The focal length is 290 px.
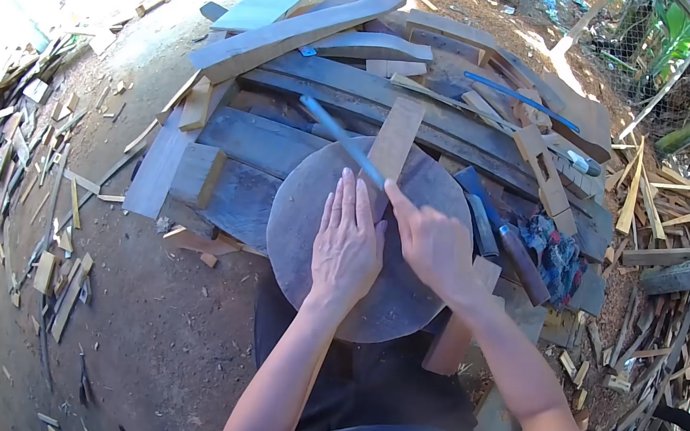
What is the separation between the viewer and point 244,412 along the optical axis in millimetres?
236

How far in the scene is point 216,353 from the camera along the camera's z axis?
3.177ft

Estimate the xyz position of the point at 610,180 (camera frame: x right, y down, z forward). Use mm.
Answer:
(1618, -260, 1220)

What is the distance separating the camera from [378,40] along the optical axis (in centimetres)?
55.9

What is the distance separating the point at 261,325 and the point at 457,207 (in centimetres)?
42.7

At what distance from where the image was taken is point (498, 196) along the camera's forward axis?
483 millimetres

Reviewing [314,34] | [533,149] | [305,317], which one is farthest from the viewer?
[314,34]

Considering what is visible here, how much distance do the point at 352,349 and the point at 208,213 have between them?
359 millimetres

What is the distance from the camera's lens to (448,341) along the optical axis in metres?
0.36

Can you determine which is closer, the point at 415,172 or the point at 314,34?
the point at 415,172

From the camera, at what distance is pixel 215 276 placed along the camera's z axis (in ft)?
3.50

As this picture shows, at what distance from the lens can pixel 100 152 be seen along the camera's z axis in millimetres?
1259

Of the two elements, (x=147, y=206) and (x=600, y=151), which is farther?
(x=600, y=151)

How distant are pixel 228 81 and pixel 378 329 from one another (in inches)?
20.14

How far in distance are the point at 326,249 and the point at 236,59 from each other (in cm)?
40.4

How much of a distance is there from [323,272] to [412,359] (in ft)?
0.78

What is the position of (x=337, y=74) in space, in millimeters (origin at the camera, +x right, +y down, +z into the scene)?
(-17, -267, 508)

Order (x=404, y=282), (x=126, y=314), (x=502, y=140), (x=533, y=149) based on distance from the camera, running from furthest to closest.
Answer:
(x=126, y=314) > (x=502, y=140) > (x=533, y=149) > (x=404, y=282)

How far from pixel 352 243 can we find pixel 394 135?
0.580ft

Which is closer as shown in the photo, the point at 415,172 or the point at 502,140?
the point at 415,172

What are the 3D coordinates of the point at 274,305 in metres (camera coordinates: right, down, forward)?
(-0.143, 0.179, 0.556)

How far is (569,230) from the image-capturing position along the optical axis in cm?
41.7

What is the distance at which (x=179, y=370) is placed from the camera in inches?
36.84
